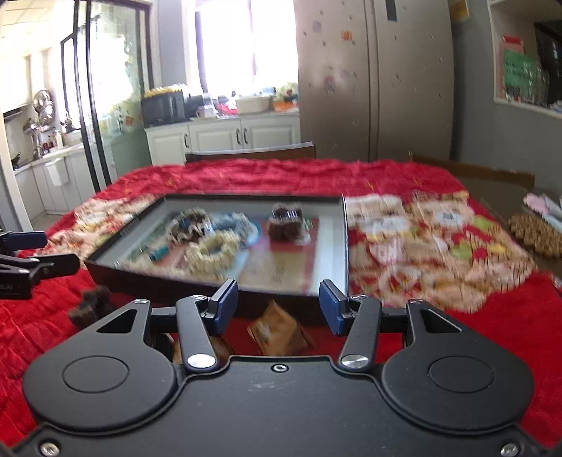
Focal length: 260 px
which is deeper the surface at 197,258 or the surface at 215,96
From the camera's viewpoint, the farther of the surface at 197,258 and the surface at 215,96 is the surface at 215,96.
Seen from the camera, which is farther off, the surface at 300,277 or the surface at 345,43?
Out of the surface at 300,277 and the surface at 345,43, the one further from the camera is the surface at 345,43.
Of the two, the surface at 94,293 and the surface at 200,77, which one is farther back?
Comparing the surface at 94,293 with the surface at 200,77, the object at greater depth is the surface at 200,77.
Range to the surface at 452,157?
Seen from the camera, the surface at 452,157 lies at a depth of 132.8 cm.
